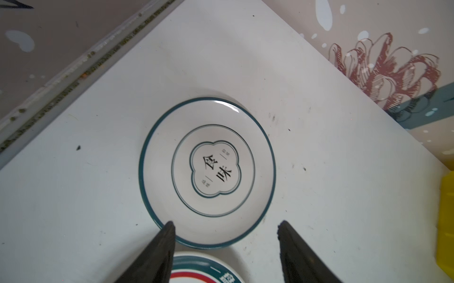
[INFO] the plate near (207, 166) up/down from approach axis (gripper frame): 0.043 meters down
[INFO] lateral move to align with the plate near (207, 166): 0.023 meters to the left
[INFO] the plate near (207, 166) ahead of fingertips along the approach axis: 0.118 meters
